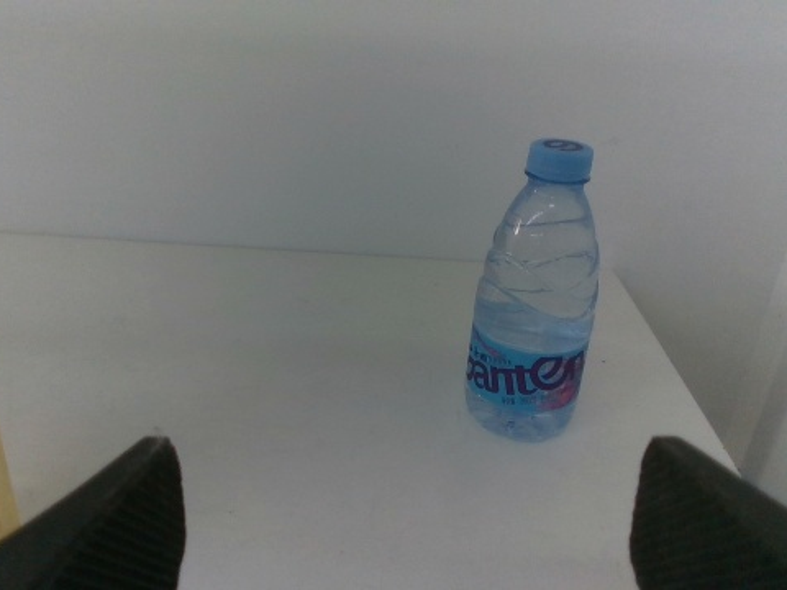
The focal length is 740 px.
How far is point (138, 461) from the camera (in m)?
0.104
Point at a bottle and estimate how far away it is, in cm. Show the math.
Position in the image: (536, 292)
Edge pixels: (516, 439), (557, 139)
Size in pixels = sqrt((557 - 516)^2 + (439 - 139)^2) = 303 px
Physical size: about 16.2 cm
Depth = focal length * physical size / size in pixels = 740 * 16.2 / 303 = 39.6 cm
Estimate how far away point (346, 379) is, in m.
0.460
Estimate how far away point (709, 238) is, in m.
0.616
